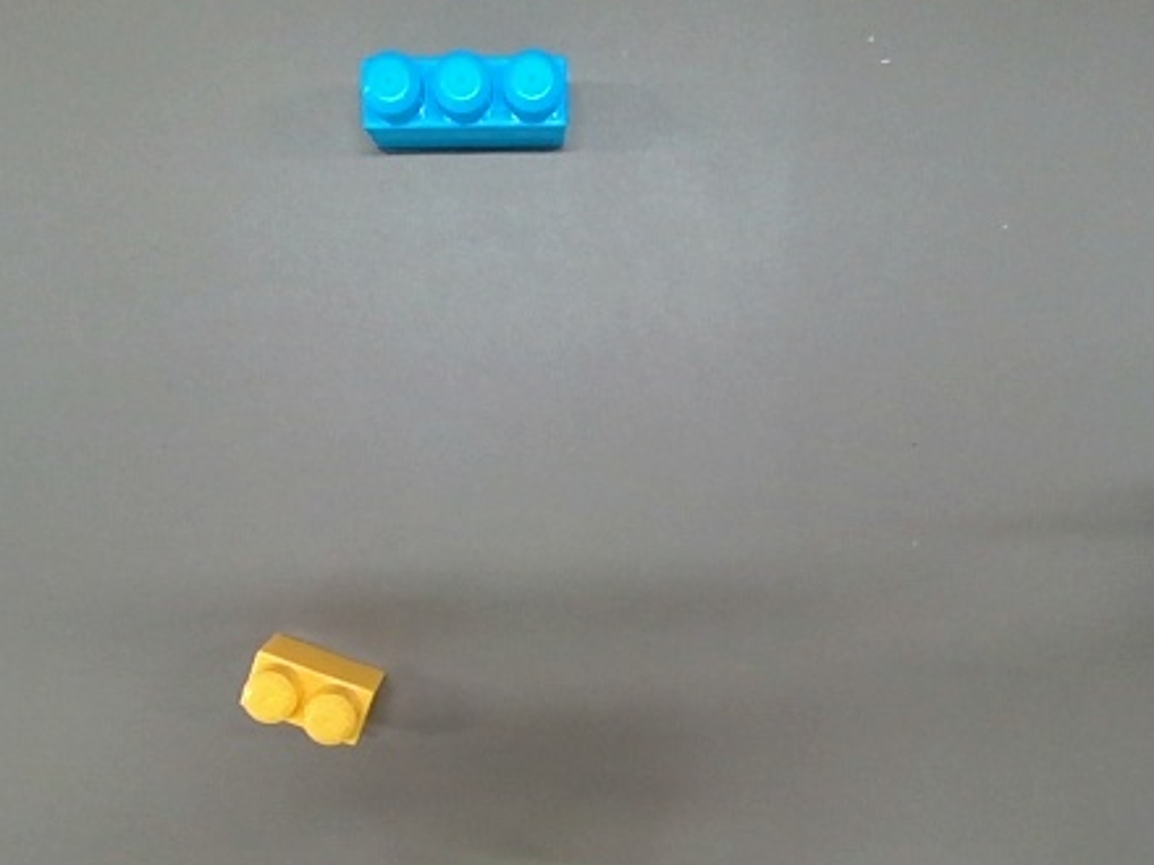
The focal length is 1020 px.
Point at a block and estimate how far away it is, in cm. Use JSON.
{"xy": [457, 100], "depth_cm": 45.4}
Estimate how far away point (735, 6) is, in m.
0.49
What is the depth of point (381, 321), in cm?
51.5
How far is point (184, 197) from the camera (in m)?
0.50
